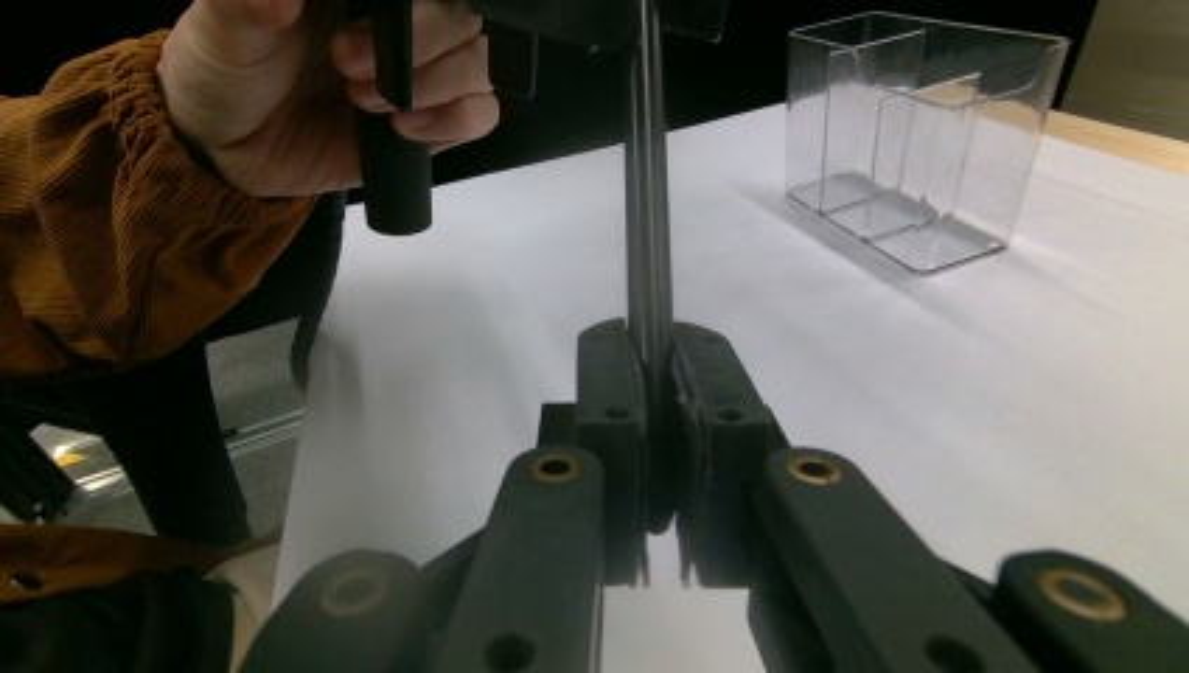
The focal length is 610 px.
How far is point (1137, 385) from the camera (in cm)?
23.0
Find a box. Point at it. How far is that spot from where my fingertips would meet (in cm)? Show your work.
Where the fingertips would meet: at (641, 371), depth ≈ 11.2 cm
Box: at (968, 82), depth ≈ 27.8 cm
Ahead = object depth - fingertip depth = 27.8 - 11.2 = 16.6 cm
Right of the fingertips ≈ 16.4 cm
Down from the fingertips ≈ -12.3 cm
Distance = sqrt(ahead^2 + right^2 + down^2) = sqrt(16.6^2 + 16.4^2 + (-12.3)^2) = 26.4 cm
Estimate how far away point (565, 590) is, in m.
0.053
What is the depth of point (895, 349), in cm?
26.7
